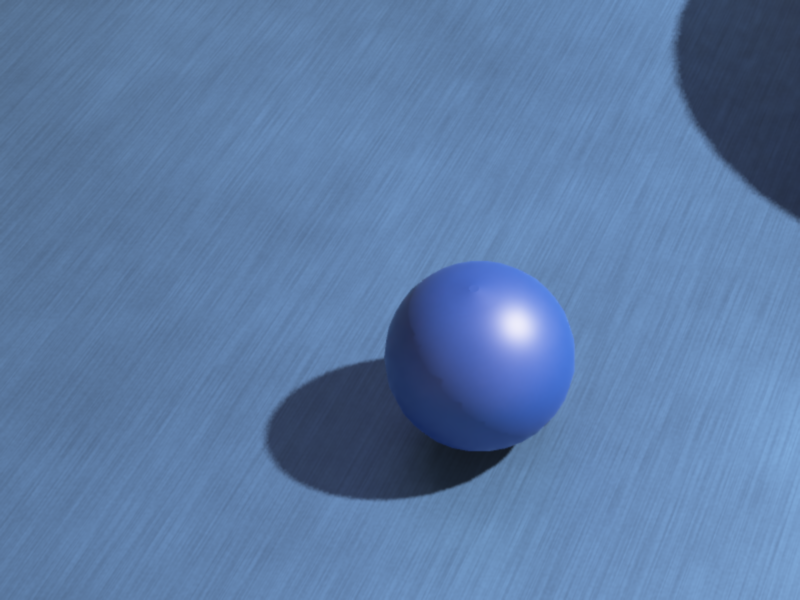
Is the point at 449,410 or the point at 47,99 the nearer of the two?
the point at 449,410

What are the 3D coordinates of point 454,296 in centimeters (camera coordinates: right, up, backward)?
(1.1, 0.1, -31.7)

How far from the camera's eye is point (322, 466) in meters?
0.340

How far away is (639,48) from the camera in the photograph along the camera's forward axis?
1.423 feet

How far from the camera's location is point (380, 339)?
1.198 ft

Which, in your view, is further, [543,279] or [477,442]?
[543,279]

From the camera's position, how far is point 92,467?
346 mm

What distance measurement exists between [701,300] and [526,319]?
0.217ft

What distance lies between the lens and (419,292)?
32.4 centimetres

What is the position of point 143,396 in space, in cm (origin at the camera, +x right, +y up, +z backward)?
(-5.8, -2.2, -35.9)

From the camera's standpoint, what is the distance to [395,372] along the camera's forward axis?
323mm

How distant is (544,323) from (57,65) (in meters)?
0.200

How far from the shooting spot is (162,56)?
452 mm

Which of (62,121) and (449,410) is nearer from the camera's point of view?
(449,410)

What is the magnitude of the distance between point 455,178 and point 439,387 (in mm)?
101

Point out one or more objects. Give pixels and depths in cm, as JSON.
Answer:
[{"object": "ball", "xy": [479, 356], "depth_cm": 31.1}]

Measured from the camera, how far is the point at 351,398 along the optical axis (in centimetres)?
35.3

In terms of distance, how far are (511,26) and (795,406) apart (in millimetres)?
156
